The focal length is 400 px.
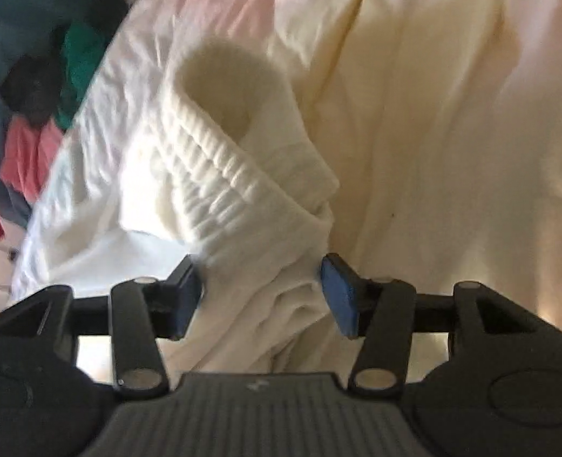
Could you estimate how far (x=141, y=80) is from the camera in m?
0.418

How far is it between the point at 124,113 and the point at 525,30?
0.410 meters

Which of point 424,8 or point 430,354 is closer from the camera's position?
point 430,354

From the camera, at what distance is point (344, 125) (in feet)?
0.725

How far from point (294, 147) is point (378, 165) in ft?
0.257

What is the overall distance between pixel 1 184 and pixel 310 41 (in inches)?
51.11

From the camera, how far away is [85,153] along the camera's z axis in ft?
1.566

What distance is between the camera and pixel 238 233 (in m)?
0.125

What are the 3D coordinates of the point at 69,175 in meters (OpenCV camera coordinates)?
(-0.283, -0.064, 0.487)

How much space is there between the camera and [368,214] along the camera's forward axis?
0.201 metres

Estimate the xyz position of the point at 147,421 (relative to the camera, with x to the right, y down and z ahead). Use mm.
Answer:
(-19, 29, 53)

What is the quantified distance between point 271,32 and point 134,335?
272 mm

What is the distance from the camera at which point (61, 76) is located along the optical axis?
945 mm

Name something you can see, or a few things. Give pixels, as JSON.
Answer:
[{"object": "cream garment", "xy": [252, 157]}]

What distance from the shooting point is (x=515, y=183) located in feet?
0.491

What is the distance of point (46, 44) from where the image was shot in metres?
1.065

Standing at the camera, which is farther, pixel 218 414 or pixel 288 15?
pixel 288 15
